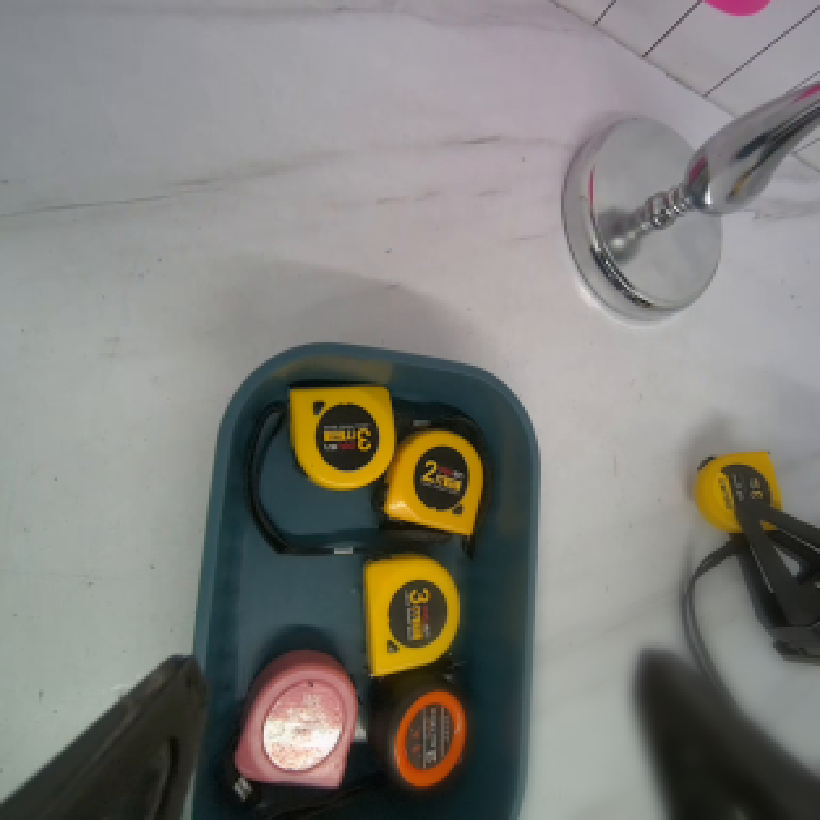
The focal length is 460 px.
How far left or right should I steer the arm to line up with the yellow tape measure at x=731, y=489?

right 0.252 meters

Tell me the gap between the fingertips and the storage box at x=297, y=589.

approx. 0.184 meters

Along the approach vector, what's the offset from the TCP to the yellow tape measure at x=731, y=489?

approx. 0.227 meters

